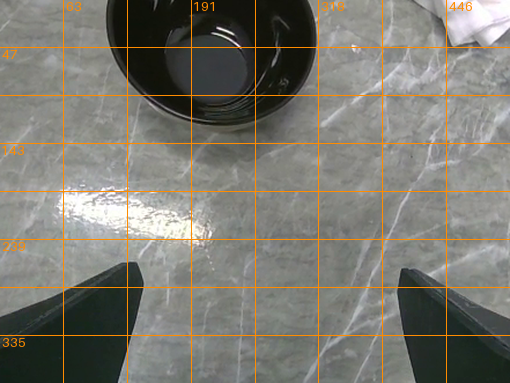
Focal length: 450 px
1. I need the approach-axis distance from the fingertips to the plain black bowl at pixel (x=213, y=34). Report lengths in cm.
Approximately 20.0cm.
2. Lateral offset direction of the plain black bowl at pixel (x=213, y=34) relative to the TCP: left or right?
Left.
